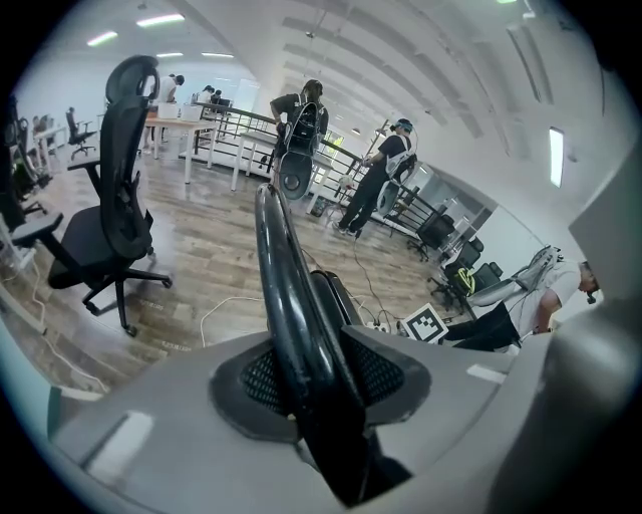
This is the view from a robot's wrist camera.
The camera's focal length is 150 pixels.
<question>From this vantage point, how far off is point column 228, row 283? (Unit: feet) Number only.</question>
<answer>3.2</answer>
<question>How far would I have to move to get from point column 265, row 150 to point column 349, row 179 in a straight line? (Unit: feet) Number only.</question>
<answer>5.4</answer>
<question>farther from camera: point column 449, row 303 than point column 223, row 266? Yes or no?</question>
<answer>Yes</answer>
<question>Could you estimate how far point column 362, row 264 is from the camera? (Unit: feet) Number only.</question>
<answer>6.1</answer>
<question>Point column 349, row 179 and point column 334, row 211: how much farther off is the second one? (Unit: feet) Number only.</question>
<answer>1.6</answer>
